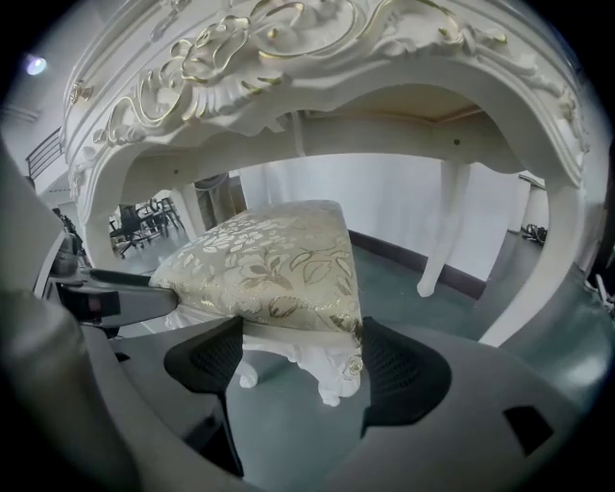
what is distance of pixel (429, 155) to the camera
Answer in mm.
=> Depth: 265 millimeters.
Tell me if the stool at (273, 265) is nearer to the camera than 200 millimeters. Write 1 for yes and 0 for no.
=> 1
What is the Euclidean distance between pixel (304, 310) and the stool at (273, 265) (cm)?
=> ~3.9 centimeters
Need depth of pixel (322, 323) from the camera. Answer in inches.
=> About 2.9 inches.
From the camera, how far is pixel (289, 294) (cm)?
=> I'd estimate 8.1 centimeters.
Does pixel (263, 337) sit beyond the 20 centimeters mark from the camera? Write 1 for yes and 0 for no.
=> 0
